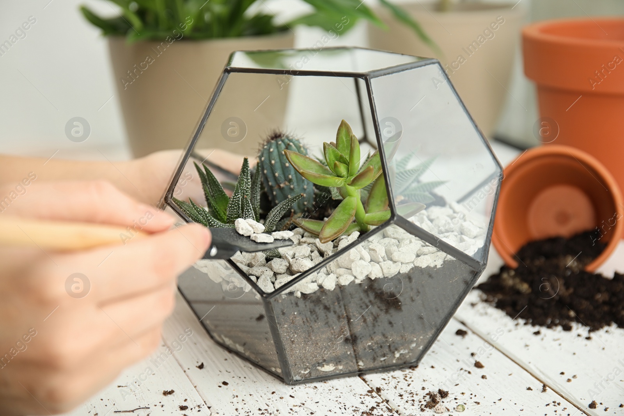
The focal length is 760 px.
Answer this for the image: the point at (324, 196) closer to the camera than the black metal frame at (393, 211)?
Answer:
no
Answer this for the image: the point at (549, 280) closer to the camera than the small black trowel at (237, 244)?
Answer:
no
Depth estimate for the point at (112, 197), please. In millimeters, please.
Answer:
The point at (112, 197) appears at a camera distance of 333 millimeters.
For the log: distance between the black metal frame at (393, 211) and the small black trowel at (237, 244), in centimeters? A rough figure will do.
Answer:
The actual distance between the black metal frame at (393, 211) and the small black trowel at (237, 244) is close to 8 centimeters.
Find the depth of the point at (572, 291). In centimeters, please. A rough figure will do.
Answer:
The camera sees the point at (572, 291) at a depth of 49 centimeters.
